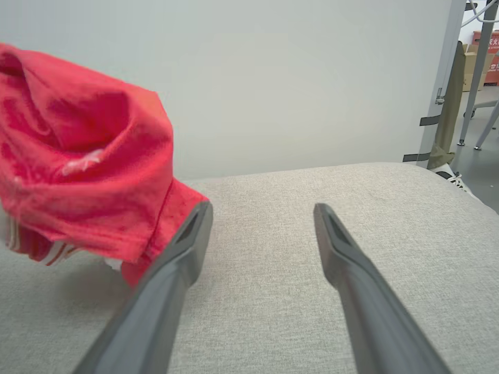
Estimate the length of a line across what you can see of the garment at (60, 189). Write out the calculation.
Real span ≈ 14.6 cm
Endpoints: (36, 259), (102, 74)
Span in the image = √((102 - 36)² + (259 - 74)²) = 196 px
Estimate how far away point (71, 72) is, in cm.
17.0
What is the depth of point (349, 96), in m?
0.576
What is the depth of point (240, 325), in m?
0.212
